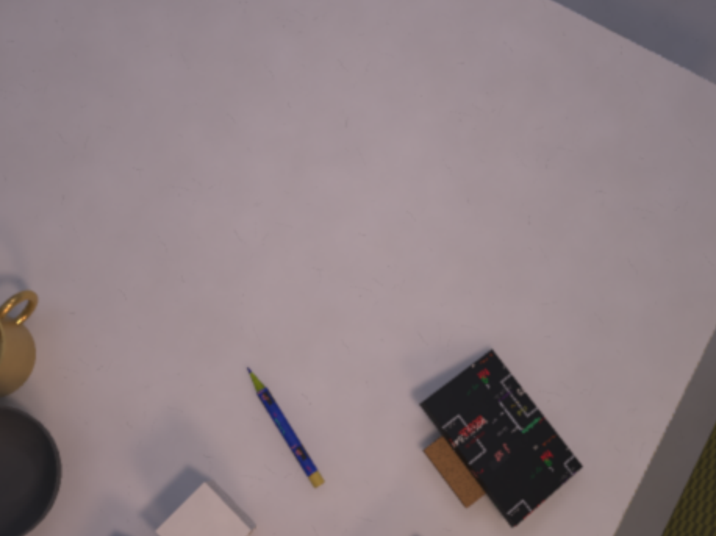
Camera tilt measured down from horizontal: 79°
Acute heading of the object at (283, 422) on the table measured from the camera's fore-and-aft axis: 34°
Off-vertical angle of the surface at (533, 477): 71°
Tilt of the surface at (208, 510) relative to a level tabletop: 0°
